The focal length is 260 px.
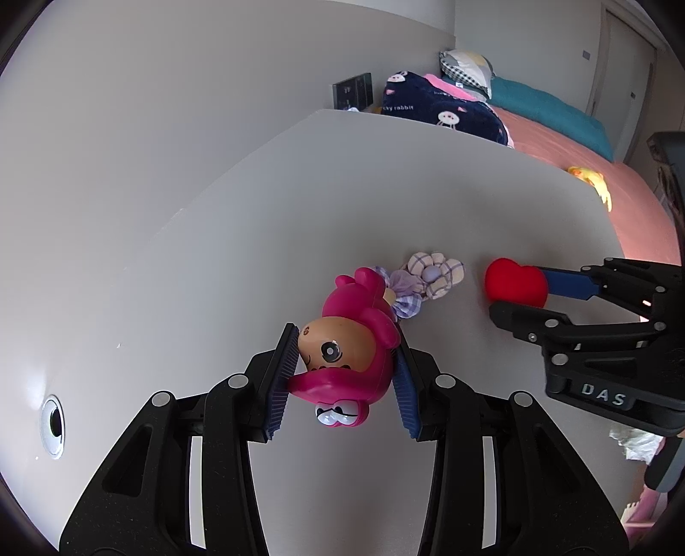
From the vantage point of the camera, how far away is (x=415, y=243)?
0.635ft

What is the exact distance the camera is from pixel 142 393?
0.125 metres

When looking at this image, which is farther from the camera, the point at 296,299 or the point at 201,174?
the point at 201,174

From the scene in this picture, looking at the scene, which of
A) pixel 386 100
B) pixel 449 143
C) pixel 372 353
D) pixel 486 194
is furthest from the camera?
pixel 386 100

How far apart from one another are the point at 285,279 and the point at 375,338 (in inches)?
3.97

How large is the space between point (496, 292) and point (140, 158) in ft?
1.010

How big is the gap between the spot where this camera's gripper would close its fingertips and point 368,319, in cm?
3.8

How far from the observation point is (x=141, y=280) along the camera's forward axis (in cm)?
18.4

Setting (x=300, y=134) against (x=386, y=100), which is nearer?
(x=300, y=134)

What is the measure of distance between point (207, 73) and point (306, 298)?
0.260 meters

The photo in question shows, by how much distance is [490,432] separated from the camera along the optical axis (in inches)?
2.38

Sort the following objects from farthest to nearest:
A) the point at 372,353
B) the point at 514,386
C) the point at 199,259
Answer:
the point at 199,259 > the point at 514,386 > the point at 372,353

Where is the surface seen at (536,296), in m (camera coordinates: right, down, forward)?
(0.119, 0.015, 0.131)

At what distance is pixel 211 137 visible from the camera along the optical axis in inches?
9.54

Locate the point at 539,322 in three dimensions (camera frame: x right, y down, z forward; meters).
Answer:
(0.097, 0.025, 0.104)

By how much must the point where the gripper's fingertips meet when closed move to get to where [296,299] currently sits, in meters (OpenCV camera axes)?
(-0.030, -0.018, 0.038)

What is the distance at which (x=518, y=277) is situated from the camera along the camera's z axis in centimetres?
13.8

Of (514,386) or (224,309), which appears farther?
(224,309)

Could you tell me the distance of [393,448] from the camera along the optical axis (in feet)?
0.362

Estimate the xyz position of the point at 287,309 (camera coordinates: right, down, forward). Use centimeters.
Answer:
(-3.6, 2.3, 16.4)

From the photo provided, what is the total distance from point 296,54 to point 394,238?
331 millimetres

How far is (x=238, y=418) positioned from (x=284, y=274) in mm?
126

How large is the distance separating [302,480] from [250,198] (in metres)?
0.236

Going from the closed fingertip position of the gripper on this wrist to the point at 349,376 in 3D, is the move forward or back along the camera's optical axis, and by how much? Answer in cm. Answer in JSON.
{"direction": "back", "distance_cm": 5.0}

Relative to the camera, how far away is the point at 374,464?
10.6 cm

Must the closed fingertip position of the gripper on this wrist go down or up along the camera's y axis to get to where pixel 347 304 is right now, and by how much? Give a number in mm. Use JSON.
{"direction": "up", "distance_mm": 22}

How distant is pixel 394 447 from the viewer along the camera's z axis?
11.1 cm
